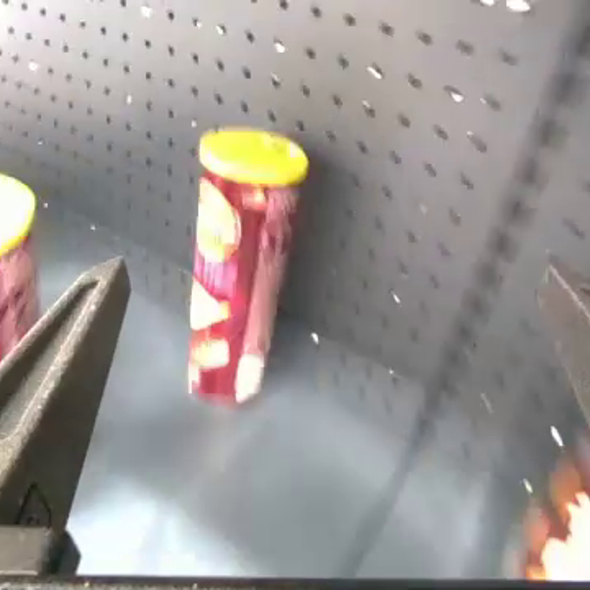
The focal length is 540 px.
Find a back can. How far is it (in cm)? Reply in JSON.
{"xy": [243, 263], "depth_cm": 35.1}
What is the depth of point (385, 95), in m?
0.327
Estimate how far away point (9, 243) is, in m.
0.223
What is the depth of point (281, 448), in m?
0.420
